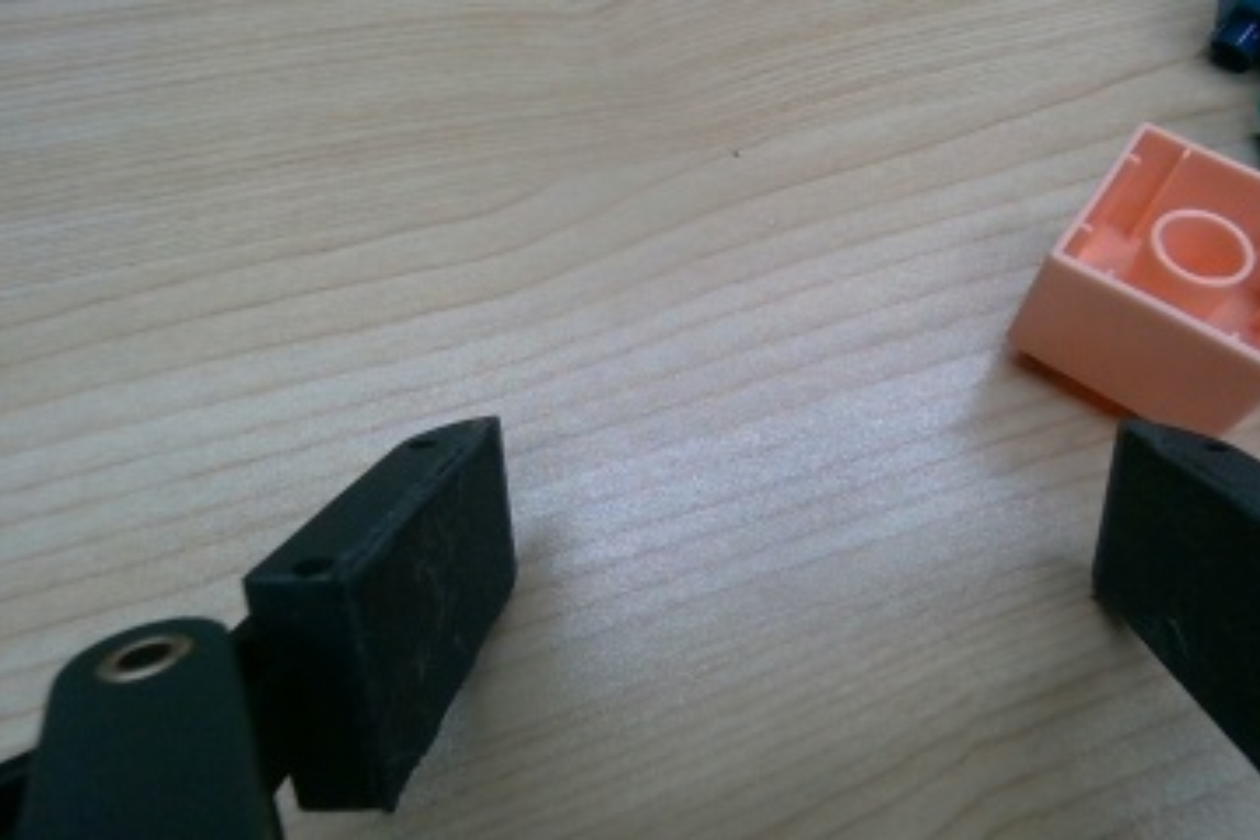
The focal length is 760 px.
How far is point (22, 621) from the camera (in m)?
0.099
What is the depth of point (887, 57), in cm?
15.3
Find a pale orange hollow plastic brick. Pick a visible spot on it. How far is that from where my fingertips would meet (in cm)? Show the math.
Where the fingertips would meet: at (797, 471), depth ≈ 11.4 cm
Pale orange hollow plastic brick: at (1170, 309), depth ≈ 9.2 cm
Forward = object depth - fingertip depth = 9.2 - 11.4 = -2.2 cm
Right of the fingertips ≈ 4.4 cm
Down from the fingertips ≈ -2.1 cm
Distance = √(forward² + right² + down²) = √((-2.2)² + 4.4² + (-2.1)²) = 5.3 cm
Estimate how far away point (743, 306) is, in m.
0.124
